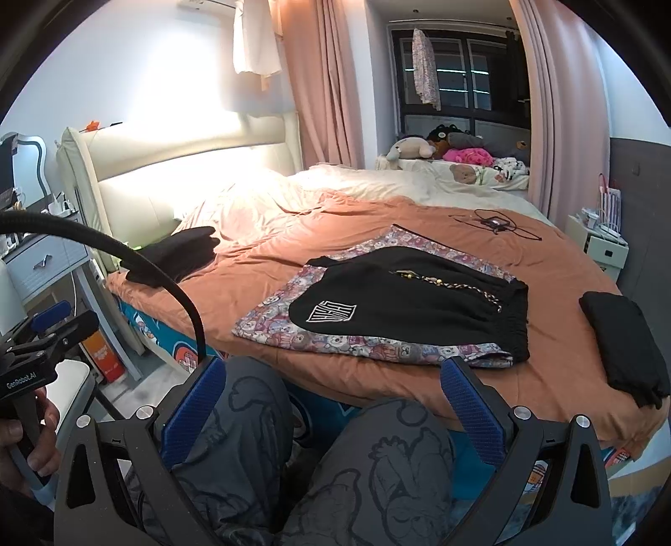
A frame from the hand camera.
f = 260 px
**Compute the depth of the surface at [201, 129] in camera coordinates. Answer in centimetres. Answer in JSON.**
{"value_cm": 116.2}

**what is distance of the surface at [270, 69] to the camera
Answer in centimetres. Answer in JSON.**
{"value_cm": 131.4}

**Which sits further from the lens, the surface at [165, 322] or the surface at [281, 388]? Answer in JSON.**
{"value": "surface at [165, 322]"}

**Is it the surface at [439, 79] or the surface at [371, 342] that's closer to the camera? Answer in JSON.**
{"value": "surface at [371, 342]"}

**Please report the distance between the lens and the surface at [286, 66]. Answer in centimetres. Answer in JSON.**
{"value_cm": 148.1}

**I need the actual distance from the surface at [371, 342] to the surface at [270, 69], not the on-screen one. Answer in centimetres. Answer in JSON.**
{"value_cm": 183.2}

